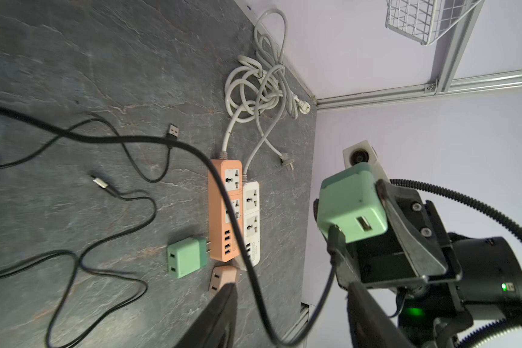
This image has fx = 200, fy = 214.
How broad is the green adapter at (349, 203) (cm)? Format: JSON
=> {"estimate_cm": 3.7}
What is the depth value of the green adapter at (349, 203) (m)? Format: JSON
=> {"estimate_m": 0.119}
